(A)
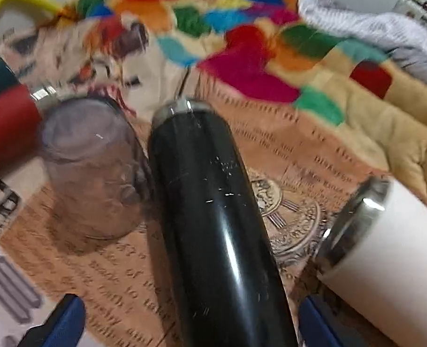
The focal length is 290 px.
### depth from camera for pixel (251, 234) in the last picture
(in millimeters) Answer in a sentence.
Pixel (251, 234) in the last picture sits 146 millimeters from the camera.

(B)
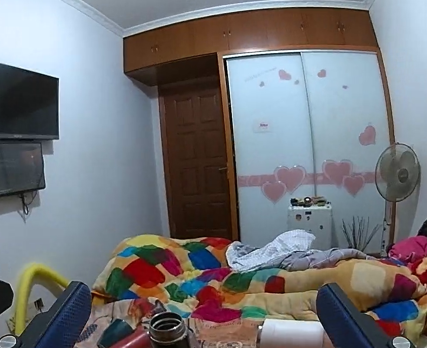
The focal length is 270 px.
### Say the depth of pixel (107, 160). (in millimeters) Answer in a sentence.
Measured from the camera, pixel (107, 160) is 2269 millimeters away.

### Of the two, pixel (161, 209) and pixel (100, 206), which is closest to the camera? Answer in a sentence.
Weighing pixel (161, 209) against pixel (100, 206) for camera distance, the nearer is pixel (100, 206).

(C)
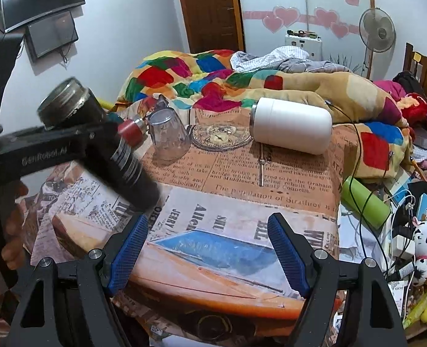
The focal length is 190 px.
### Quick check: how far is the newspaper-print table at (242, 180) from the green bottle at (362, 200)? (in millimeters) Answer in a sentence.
The distance from the newspaper-print table at (242, 180) to the green bottle at (362, 200) is 332 millimeters.

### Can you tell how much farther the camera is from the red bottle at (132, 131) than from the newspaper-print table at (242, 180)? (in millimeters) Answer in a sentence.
The depth gap between the newspaper-print table at (242, 180) and the farther red bottle at (132, 131) is 84 millimeters.

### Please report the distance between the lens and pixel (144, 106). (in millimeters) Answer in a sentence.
The distance between the lens and pixel (144, 106) is 643 millimeters.

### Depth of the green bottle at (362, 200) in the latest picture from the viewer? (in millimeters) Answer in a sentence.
The distance from the camera to the green bottle at (362, 200) in the latest picture is 359 millimeters.

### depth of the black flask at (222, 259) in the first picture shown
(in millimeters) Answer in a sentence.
The black flask at (222, 259) in the first picture shown is at a depth of 136 millimeters.

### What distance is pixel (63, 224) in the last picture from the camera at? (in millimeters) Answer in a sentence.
The image puts pixel (63, 224) in the last picture at a depth of 290 millimeters.

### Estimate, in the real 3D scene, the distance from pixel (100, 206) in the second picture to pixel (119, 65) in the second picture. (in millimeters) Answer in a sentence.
distance from pixel (100, 206) in the second picture to pixel (119, 65) in the second picture is roughly 1464 millimeters

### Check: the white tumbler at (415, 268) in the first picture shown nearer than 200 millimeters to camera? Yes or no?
yes

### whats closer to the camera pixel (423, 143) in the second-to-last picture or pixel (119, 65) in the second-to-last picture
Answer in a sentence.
The nearer to the camera, of pixel (423, 143) in the second-to-last picture and pixel (119, 65) in the second-to-last picture, is pixel (423, 143) in the second-to-last picture.

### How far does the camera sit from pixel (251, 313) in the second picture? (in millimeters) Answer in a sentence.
Relative to the camera, pixel (251, 313) in the second picture sits at a depth of 807 millimeters.

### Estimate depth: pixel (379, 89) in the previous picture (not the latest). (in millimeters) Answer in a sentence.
From the lens, pixel (379, 89) in the previous picture (not the latest) is about 2065 millimeters away.

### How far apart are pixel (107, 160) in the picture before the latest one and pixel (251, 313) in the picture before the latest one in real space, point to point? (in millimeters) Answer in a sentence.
The distance separating pixel (107, 160) in the picture before the latest one and pixel (251, 313) in the picture before the latest one is roughly 1904 millimeters.

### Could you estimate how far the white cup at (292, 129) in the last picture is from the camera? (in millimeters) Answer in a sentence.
Along the camera's viewing axis, the white cup at (292, 129) in the last picture is 280 millimeters out.

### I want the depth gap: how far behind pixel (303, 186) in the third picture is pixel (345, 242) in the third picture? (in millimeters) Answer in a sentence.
From the camera, pixel (345, 242) in the third picture is more distant than pixel (303, 186) in the third picture by 71 millimeters.

